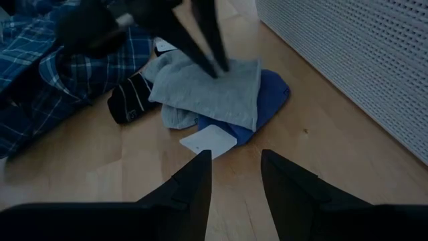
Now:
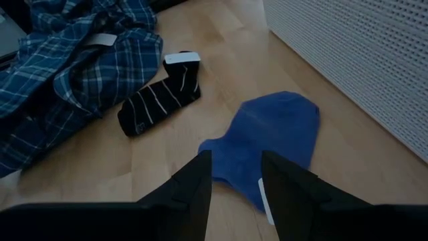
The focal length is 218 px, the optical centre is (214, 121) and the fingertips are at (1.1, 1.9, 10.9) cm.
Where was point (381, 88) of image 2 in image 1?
[378, 83]
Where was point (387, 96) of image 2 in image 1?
[383, 92]
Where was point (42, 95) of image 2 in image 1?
[27, 80]
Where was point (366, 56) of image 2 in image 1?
[363, 50]
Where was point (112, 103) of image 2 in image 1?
[102, 90]
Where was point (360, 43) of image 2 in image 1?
[357, 35]
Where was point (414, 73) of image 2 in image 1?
[414, 69]
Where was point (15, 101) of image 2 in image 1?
out of view
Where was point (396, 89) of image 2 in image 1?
[393, 85]
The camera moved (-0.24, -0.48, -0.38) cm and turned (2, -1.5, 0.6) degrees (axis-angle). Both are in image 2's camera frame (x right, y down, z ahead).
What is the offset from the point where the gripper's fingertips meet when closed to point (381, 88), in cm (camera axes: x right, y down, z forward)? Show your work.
Same point in image 1: (378, 83)
Lens distortion: small
With the camera's turn undone = (378, 83) rotated by (-2, 1.5, -0.6) degrees = (386, 88)
Disparity in x = 386 - 381 = 5 px, too small to triangulate
Depth by eye ≈ 18.3 cm
Right of the camera ≈ 14.2 cm
Down from the camera ≈ -2.9 cm
From the fingertips = (right, down, depth) - fingertips = (14.2, -2.9, 18.3) - (1.1, 1.9, 10.9) = (13.1, -4.8, 7.4) cm
Between the fingers? no
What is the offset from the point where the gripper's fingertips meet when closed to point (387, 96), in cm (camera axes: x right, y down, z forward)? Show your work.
Same point in image 1: (383, 92)
Lens distortion: small
With the camera's turn undone = (383, 92) rotated by (-2, 1.5, -0.6) degrees = (391, 97)
Disparity in x = 391 - 387 = 4 px, too small to triangulate
Depth by eye ≈ 18.1 cm
Right of the camera = (x - centre x) · depth / focal length = (387 - 214) · 18.1 / 218 = 14.4 cm
Down from the camera = (y - centre y) · depth / focal length = (96 - 121) · 18.1 / 218 = -2.1 cm
From the fingertips = (right, down, depth) - fingertips = (14.4, -2.1, 18.1) - (1.1, 1.9, 10.9) = (13.3, -4.0, 7.2) cm
Between the fingers? no
